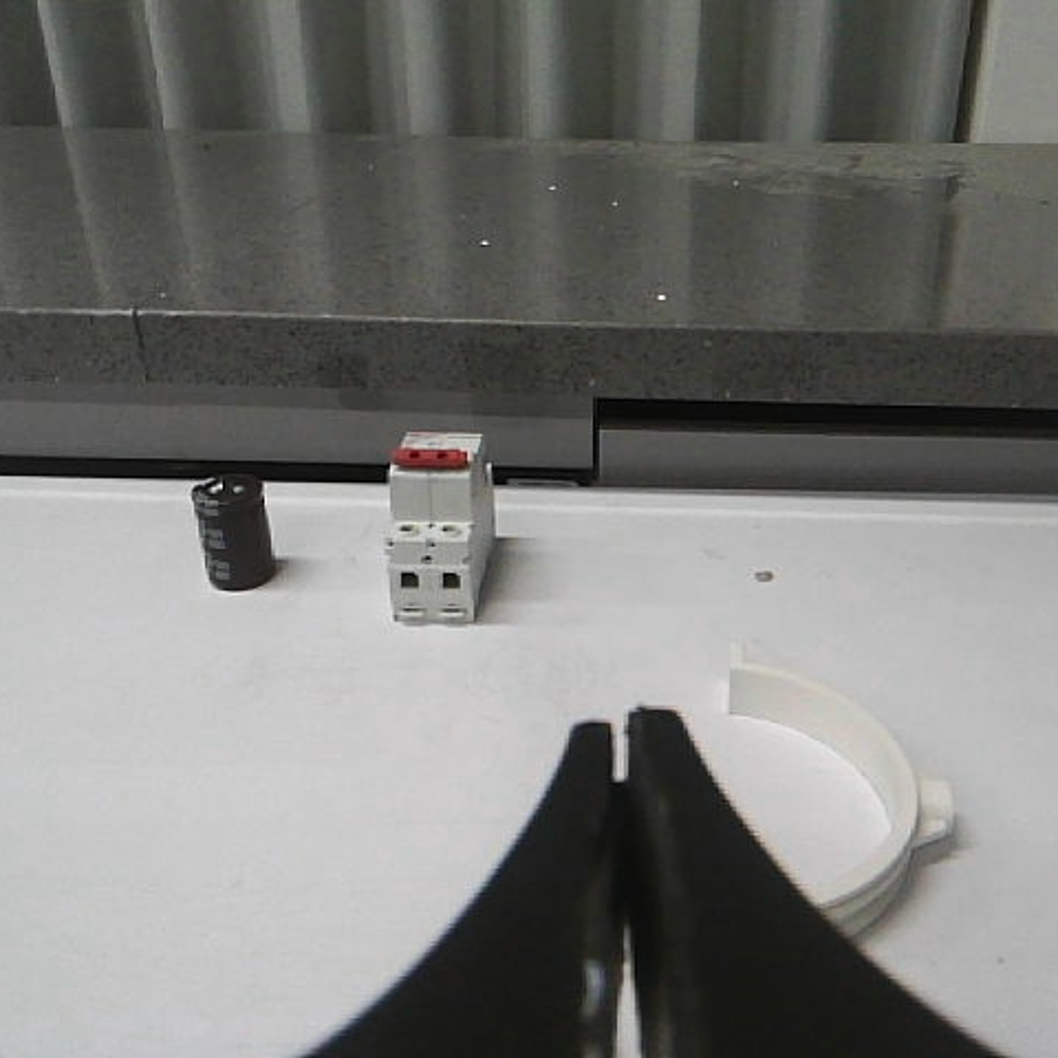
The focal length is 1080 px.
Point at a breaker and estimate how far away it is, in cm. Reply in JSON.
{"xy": [439, 532], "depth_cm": 45.6}
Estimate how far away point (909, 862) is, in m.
0.352
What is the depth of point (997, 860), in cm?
35.5
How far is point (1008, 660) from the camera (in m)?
0.454
